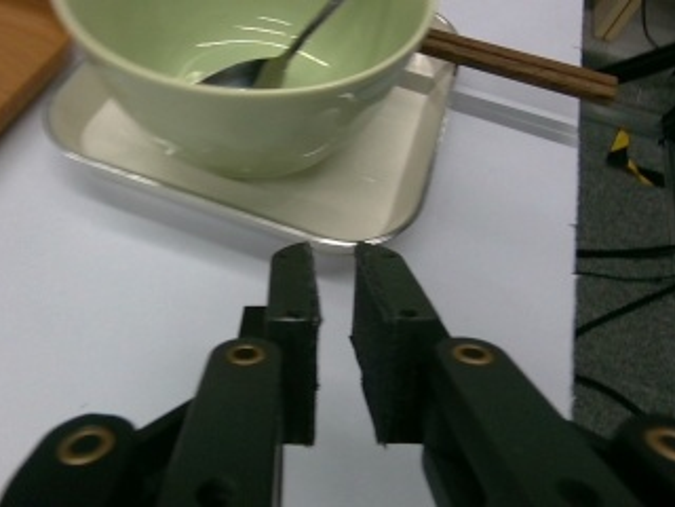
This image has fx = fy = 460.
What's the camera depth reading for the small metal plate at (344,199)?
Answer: Roughly 7 inches from the viewpoint.
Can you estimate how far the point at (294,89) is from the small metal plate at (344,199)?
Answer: ~3 inches
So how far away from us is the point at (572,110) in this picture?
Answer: Maybe 9 inches.
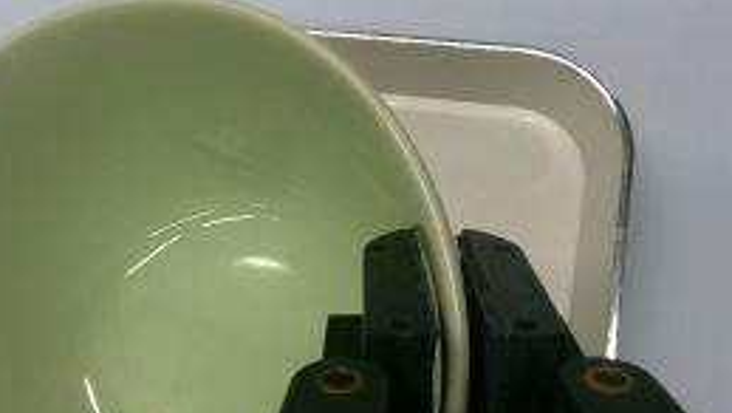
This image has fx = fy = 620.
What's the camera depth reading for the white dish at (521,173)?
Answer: Roughly 7 inches from the viewpoint.
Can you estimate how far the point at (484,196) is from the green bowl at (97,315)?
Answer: ~4 inches
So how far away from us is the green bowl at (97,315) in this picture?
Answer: Maybe 6 inches.
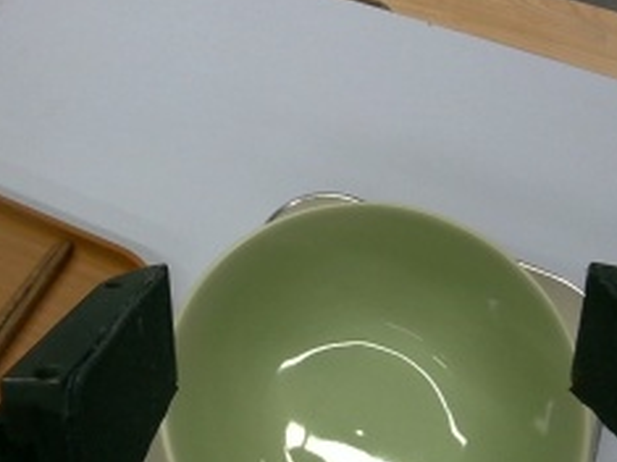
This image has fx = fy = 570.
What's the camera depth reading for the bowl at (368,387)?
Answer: Roughly 8 inches from the viewpoint.
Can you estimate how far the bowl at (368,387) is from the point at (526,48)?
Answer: ~10 inches
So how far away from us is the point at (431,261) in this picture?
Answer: Maybe 8 inches.
